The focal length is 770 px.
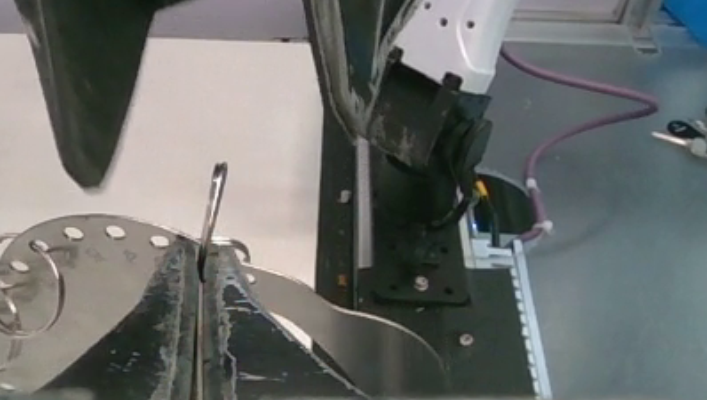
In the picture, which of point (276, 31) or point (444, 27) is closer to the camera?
point (444, 27)

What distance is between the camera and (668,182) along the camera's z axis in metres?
0.718

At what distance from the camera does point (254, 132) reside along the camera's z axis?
0.729 metres

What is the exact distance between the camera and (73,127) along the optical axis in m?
0.188

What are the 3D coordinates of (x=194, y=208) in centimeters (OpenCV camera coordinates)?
(-13.9, 0.8, 65.3)

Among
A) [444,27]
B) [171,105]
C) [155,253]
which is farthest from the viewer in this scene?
[171,105]

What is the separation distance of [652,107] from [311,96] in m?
0.324

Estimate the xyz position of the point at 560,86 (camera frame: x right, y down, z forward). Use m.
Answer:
(0.200, -0.114, 0.805)

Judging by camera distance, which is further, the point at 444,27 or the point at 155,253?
the point at 444,27

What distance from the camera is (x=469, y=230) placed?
656mm

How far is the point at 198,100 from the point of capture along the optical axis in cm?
75.7

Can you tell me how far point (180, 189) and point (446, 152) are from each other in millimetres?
244

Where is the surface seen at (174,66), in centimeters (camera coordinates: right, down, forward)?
(-19.1, -14.2, 79.2)

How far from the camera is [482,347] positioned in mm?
577

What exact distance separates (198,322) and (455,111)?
0.458m

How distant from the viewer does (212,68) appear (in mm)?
796

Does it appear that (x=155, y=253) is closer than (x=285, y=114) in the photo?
Yes

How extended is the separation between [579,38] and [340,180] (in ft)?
1.131

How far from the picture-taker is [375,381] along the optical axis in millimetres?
546

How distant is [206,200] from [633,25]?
0.521 m

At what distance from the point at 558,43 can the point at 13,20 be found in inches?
24.84

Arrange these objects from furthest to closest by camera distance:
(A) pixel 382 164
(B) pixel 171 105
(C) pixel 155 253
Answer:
(B) pixel 171 105 → (A) pixel 382 164 → (C) pixel 155 253

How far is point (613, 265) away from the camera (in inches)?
25.39
